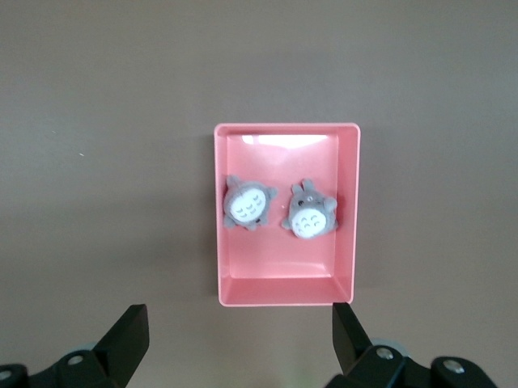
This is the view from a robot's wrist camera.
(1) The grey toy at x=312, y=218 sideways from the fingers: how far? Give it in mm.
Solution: 107 mm to the right.
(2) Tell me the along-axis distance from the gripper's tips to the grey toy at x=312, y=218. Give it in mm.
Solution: Around 400 mm.
